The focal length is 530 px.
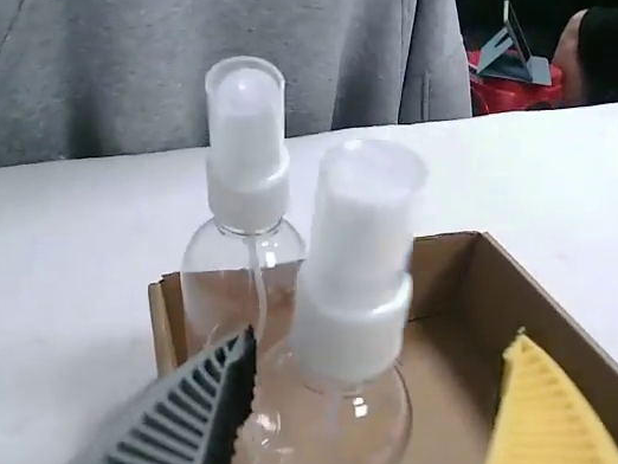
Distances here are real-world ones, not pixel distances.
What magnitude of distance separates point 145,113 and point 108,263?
0.460 feet

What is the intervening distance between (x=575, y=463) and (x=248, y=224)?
0.305ft

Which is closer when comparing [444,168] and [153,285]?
[153,285]

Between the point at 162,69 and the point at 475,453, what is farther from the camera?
the point at 162,69

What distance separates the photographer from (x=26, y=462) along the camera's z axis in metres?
0.197

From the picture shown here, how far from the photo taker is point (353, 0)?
1.336 feet

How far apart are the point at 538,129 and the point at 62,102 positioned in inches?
15.56

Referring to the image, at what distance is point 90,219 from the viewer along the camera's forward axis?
0.325 meters

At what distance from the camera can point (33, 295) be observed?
26.8 centimetres

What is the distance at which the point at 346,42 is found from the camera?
42.3 cm

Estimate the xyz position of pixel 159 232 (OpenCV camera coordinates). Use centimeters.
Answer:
(-9.0, 0.0, 31.9)

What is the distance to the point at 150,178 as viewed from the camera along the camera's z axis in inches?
14.60

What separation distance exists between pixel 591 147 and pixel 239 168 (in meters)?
0.422

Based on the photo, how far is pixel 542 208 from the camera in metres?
0.373

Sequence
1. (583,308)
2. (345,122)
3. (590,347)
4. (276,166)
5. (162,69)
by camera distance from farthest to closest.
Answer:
1. (345,122)
2. (162,69)
3. (583,308)
4. (590,347)
5. (276,166)

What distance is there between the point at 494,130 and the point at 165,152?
0.285 meters

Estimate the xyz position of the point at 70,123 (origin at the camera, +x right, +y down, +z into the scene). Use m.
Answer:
(-0.169, -0.077, 0.378)

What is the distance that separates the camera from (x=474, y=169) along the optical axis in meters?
0.414

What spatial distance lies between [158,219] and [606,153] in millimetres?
372

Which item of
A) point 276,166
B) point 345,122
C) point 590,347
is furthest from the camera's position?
point 345,122

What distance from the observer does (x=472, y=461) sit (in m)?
0.210

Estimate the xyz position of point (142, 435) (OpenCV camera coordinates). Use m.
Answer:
(-0.028, 0.034, 0.089)

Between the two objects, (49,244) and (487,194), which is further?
(487,194)
